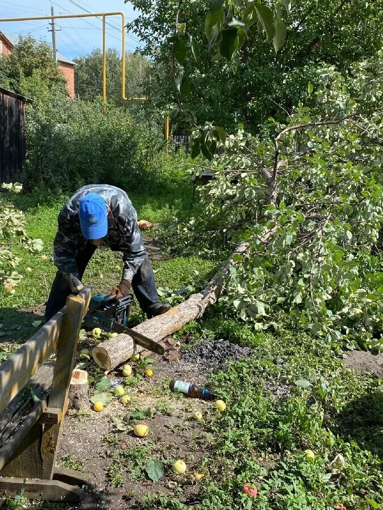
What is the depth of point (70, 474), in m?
2.994
